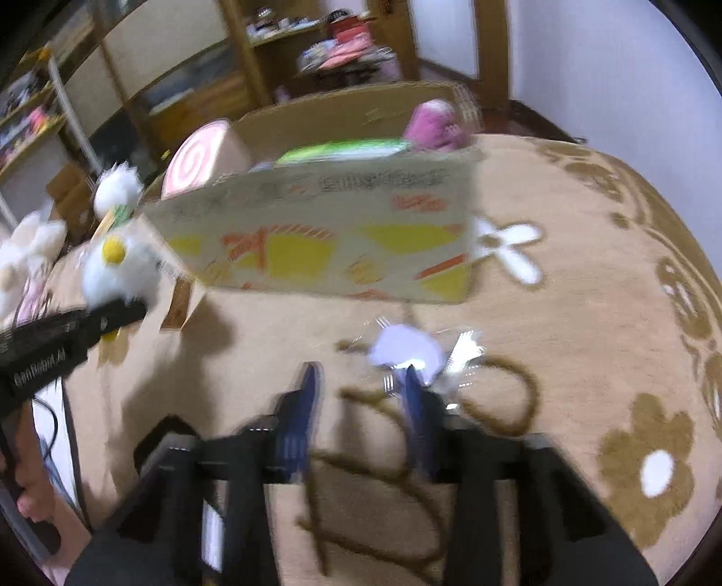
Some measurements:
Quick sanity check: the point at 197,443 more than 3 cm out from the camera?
Yes
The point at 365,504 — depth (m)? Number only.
0.124
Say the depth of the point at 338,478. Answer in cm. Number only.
13.6
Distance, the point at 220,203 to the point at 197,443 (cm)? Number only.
14.2
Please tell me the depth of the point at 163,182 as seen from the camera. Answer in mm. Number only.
198
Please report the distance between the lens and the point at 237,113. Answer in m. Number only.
1.056
